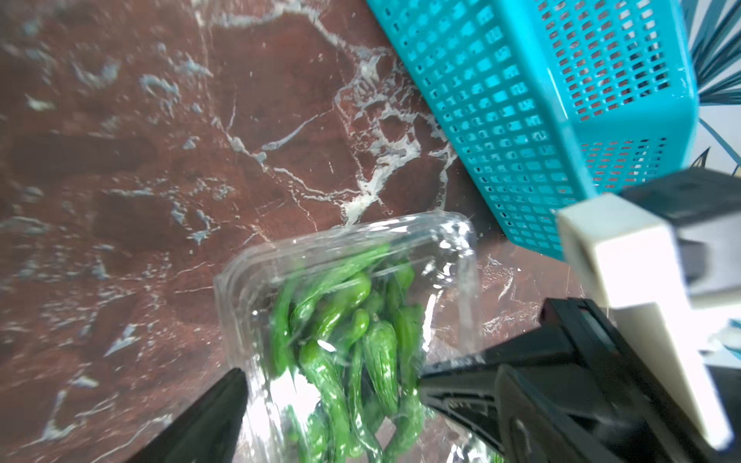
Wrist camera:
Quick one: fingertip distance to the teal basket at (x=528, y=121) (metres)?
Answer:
Around 0.168 metres.
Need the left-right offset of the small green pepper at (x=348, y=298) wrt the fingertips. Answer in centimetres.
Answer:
Left: 1.3 centimetres.
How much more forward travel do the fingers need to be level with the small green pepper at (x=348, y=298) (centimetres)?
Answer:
Around 6.3 centimetres.
